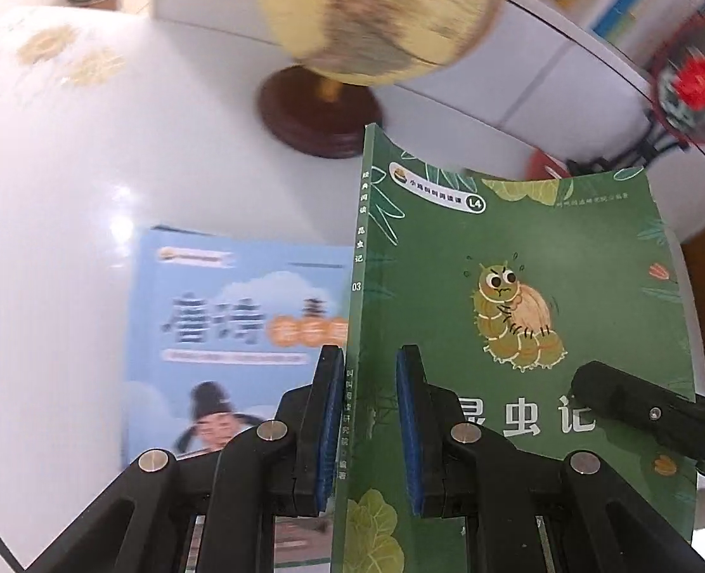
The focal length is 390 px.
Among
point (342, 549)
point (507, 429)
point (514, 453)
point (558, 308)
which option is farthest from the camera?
point (558, 308)

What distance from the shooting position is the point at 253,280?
252 millimetres

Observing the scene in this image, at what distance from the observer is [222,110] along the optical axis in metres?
0.34

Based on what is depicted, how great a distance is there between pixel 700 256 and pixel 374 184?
78.8 centimetres

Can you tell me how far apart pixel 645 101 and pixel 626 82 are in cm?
4.7

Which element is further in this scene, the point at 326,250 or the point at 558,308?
the point at 326,250

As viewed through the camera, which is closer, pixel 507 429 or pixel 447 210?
pixel 507 429

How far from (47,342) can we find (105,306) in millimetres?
55

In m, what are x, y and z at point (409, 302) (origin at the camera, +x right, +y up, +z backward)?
(0.021, -0.006, -0.146)

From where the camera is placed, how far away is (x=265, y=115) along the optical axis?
351 mm

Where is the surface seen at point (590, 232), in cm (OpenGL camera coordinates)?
(12.0, 2.5, -16.9)

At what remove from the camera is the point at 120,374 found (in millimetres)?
225

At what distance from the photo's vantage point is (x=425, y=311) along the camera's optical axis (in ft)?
0.49

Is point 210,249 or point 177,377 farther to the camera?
point 210,249

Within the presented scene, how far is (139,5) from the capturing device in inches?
43.29

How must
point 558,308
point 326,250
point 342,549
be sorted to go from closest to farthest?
1. point 342,549
2. point 558,308
3. point 326,250

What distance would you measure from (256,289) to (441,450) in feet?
0.64

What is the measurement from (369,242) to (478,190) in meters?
0.08

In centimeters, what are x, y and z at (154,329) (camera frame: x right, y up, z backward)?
(-12.1, -2.8, -21.6)

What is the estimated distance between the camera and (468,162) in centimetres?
42.9

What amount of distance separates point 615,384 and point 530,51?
41.3 centimetres

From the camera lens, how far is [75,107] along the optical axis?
28.9cm

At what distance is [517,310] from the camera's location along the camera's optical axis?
0.529ft
